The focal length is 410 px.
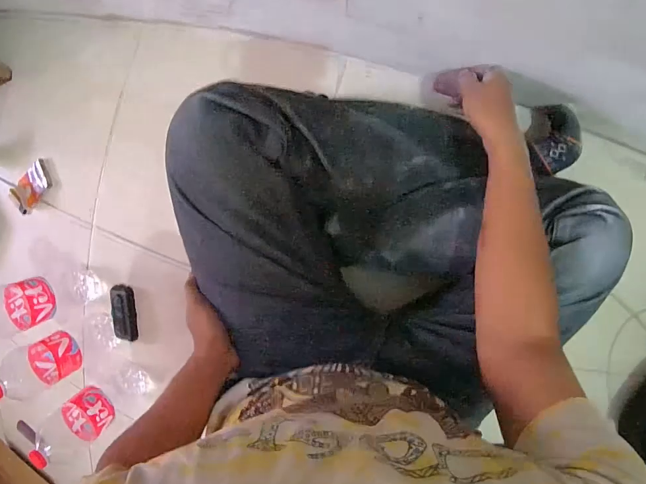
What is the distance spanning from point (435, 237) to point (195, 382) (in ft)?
1.11

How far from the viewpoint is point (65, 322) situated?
735 mm

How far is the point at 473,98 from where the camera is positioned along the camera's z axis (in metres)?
0.40

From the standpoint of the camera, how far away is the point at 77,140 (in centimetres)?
68.6

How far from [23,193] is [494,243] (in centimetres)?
93.1

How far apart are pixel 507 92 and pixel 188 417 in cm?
53.7

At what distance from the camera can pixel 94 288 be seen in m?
0.72

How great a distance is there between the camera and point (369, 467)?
0.779 feet

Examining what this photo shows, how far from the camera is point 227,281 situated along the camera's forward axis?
44.8 centimetres

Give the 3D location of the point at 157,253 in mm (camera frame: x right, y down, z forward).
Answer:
(-300, 27, 688)

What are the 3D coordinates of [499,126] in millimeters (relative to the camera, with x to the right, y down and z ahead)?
(188, -122, 388)

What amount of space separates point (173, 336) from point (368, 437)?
0.53m

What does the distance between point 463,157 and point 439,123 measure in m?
0.06

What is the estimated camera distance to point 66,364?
0.57 meters

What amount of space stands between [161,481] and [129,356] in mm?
605

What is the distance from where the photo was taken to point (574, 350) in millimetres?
598

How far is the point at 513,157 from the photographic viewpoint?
1.251 ft

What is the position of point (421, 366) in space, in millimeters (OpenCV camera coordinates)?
(118, 158, 478)
